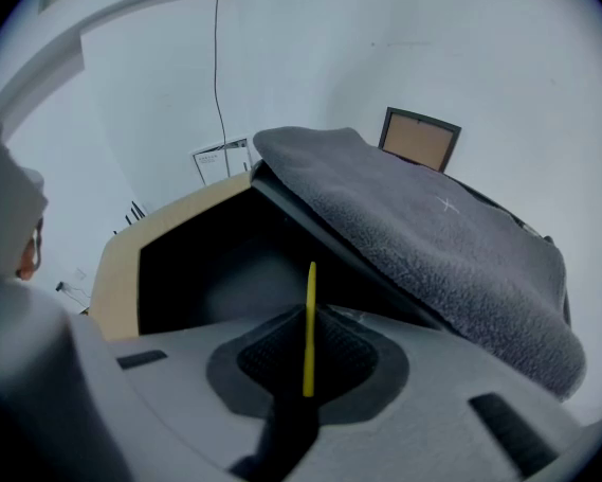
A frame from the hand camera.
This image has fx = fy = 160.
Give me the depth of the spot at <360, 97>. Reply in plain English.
The camera sees the spot at <360, 97> at a depth of 0.27 meters.
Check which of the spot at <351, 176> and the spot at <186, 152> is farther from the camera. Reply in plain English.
Seen from the camera, of the spot at <351, 176> and the spot at <186, 152> the further one is the spot at <186, 152>.
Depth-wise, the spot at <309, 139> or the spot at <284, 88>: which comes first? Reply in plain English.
Of the spot at <309, 139> and the spot at <284, 88>, the one in front from the camera's view is the spot at <309, 139>.
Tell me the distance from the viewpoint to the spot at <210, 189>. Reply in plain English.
From the viewpoint of this photo, the spot at <210, 189> is 0.26 meters away.
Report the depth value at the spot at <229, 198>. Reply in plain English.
The spot at <229, 198> lies at roughly 0.12 meters from the camera.
